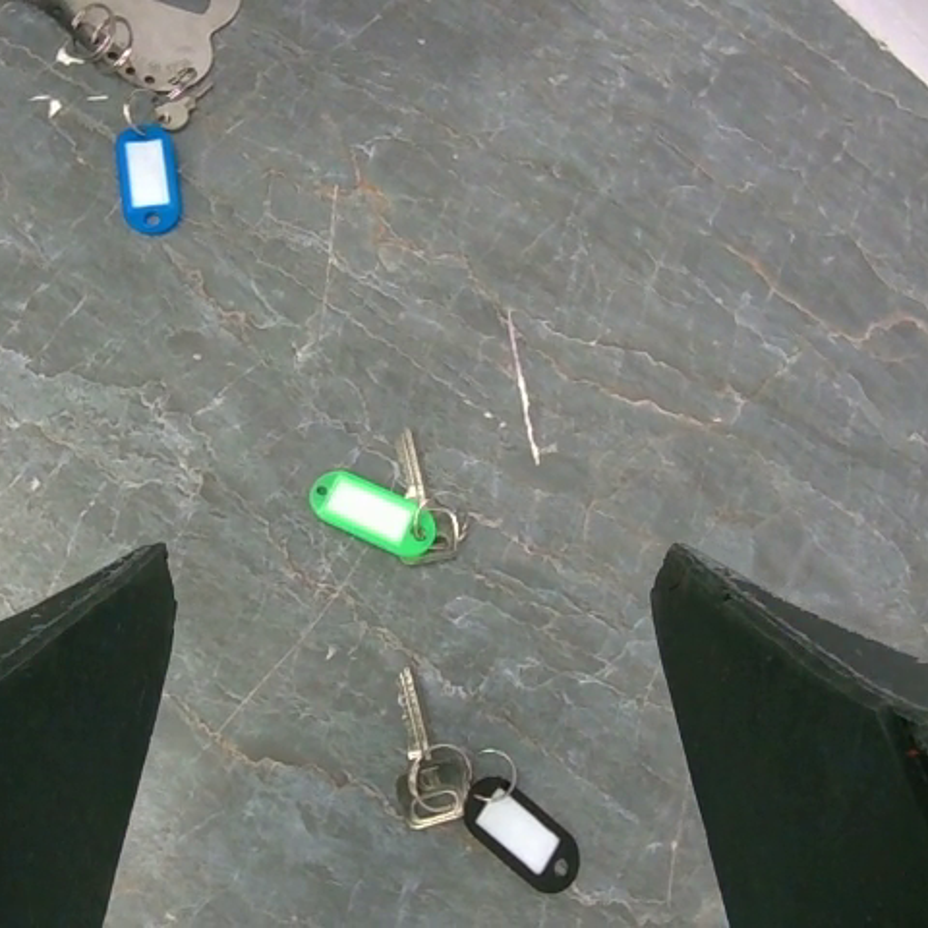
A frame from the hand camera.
Q1. Getting the black-tagged key at (519, 832) to the green tag means moving it which way on screen, right or left?
(a) left
(b) right
A1. (a)

Q2. Toward the blue-tagged key at (149, 178): must the green tag shift left or right in the frame?
(a) left
(b) right
A2. (a)

Q3. What vertical direction in the picture is the green tag from the blue-tagged key at (149, 178), up or down?
(a) down
(b) up
A3. (a)

